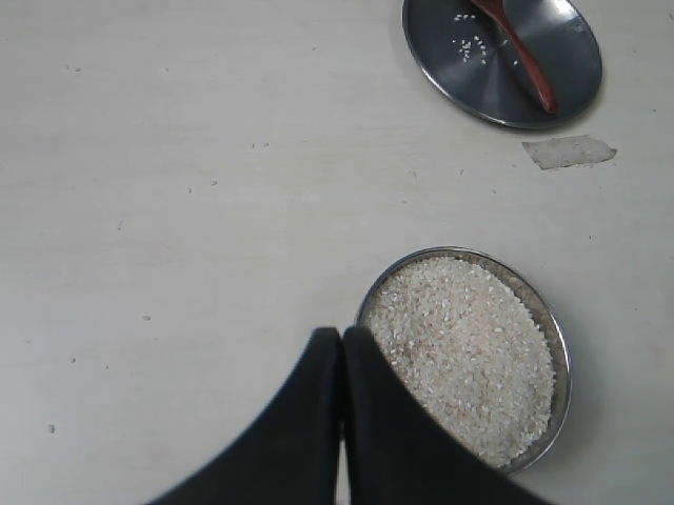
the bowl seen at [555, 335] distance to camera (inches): 13.5
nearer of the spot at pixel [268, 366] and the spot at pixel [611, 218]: spot at pixel [268, 366]
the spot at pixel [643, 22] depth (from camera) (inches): 22.4
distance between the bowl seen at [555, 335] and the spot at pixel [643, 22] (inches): 16.5
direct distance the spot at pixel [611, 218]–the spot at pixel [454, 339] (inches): 8.5
